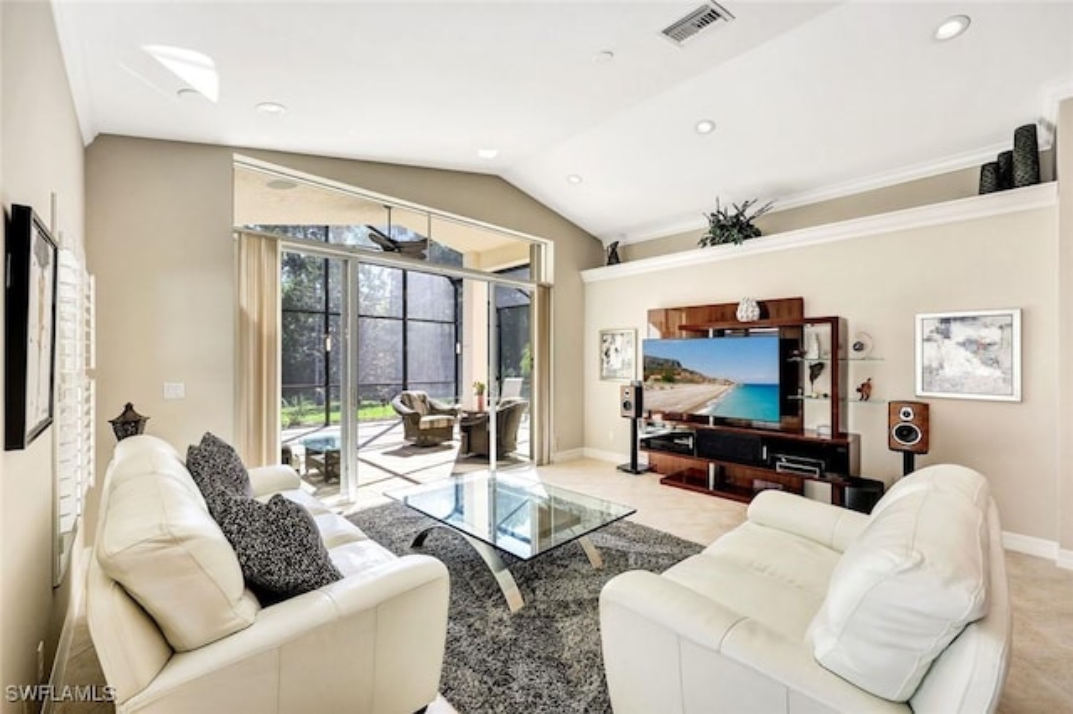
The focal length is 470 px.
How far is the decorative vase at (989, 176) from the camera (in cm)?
342.6
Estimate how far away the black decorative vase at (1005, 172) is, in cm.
339.5
